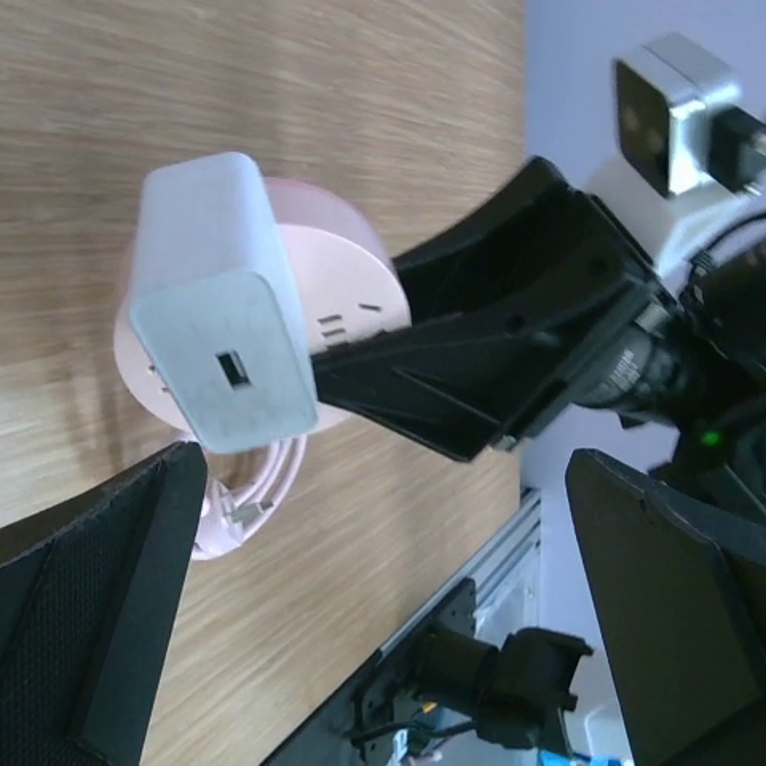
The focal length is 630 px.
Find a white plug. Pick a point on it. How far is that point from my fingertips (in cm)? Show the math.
Where the fingertips would meet: pixel (384, 463), depth ≈ 14.9 cm
White plug: pixel (214, 307), depth ≈ 13.0 cm
Ahead = object depth − fingertip depth = 13.0 − 14.9 = -1.9 cm
Right of the fingertips ≈ -3.5 cm
Down from the fingertips ≈ -3.5 cm
Straight-line distance = √(ahead² + right² + down²) = √((-1.9)² + (-3.5)² + (-3.5)²) = 5.3 cm
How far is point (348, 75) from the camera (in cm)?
40.8
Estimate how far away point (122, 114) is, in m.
0.28
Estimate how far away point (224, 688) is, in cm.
36.5
